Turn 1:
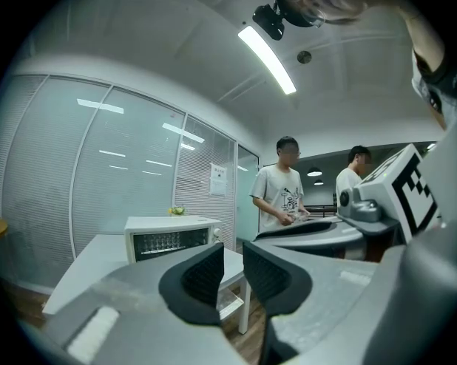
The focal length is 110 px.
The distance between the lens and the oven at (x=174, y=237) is 0.6m.
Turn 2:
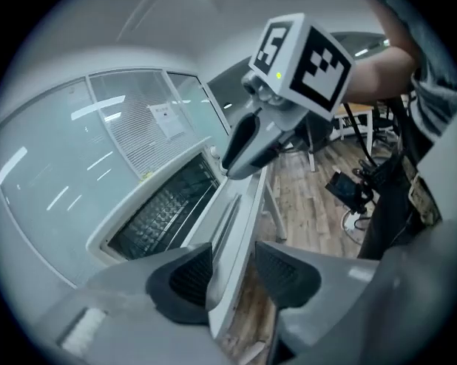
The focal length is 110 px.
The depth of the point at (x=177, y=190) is 0.5m.
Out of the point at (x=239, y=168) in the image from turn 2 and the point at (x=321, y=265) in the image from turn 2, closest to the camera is the point at (x=321, y=265) in the image from turn 2.
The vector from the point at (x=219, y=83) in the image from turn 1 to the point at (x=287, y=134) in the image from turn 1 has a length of 2.0m.
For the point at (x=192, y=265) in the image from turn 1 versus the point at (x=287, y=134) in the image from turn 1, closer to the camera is the point at (x=192, y=265) in the image from turn 1.
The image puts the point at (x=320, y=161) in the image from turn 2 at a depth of 1.4m.
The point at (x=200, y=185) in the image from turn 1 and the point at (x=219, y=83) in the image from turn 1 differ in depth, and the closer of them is the point at (x=200, y=185) in the image from turn 1.
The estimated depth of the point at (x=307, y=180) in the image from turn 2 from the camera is 1.3m.
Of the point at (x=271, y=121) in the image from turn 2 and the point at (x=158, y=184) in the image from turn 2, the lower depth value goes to the point at (x=271, y=121) in the image from turn 2.
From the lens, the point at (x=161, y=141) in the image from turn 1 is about 1.2m away.
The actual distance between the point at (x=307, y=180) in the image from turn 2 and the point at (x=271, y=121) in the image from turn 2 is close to 1.6m.
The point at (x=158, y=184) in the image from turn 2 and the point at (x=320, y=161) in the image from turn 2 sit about 2.0m from each other.
